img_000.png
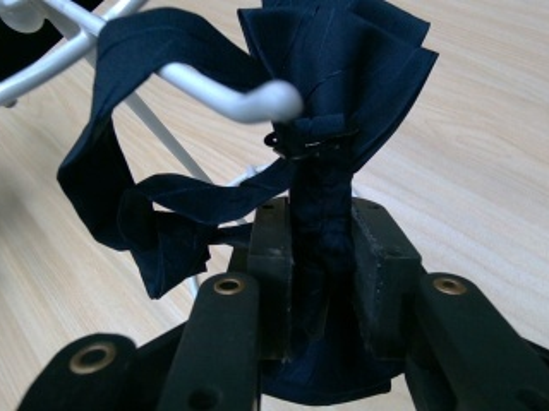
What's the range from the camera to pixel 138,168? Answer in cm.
33.8 centimetres
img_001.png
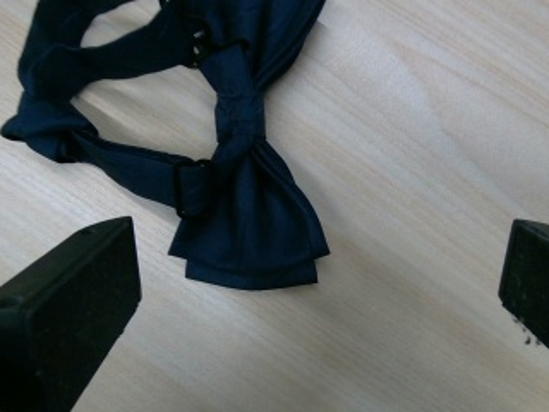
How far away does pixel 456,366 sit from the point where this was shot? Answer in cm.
14.1 centimetres
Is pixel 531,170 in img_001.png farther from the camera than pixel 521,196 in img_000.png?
no
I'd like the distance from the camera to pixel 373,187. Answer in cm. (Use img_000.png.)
26.0 centimetres
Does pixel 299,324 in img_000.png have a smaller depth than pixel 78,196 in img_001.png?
yes
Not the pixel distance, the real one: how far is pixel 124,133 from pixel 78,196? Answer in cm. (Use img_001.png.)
3.0 centimetres
